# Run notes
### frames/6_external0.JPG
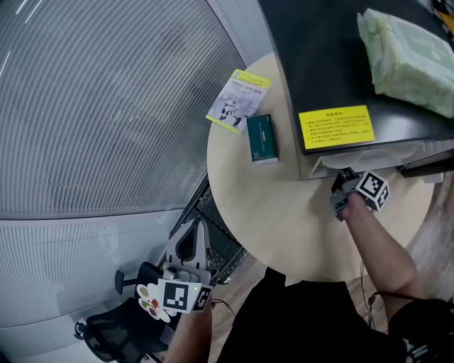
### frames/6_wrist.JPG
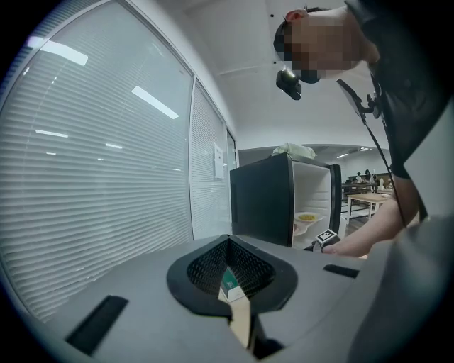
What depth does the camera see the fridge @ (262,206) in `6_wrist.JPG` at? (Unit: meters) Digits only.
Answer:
0.34
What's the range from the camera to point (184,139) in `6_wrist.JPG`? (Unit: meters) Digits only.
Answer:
0.82
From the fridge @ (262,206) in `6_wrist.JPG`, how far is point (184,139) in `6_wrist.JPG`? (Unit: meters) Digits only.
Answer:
0.79
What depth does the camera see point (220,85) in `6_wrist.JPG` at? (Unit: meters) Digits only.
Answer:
1.75
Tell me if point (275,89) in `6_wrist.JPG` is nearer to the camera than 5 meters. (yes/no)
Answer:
yes
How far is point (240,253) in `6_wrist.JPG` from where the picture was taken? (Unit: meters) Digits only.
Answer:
0.08
